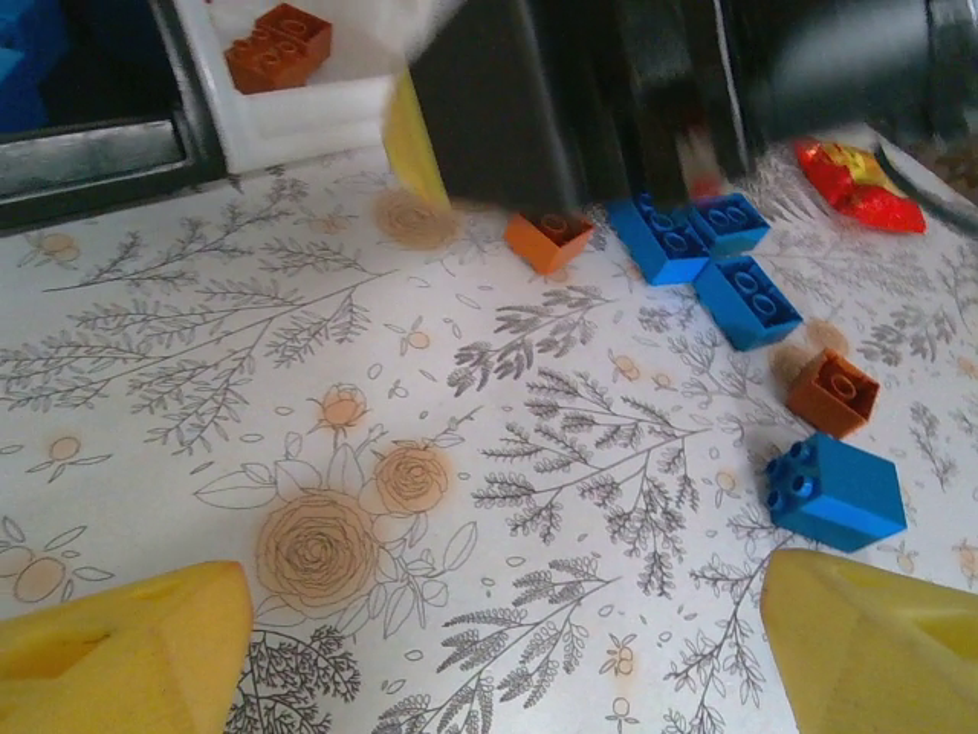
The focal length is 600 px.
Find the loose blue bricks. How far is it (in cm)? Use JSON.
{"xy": [743, 295], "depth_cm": 31.0}
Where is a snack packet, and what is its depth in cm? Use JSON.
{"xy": [848, 176], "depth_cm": 42.3}
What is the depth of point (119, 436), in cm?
20.1
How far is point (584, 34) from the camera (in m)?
0.125
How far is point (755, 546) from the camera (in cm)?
24.7
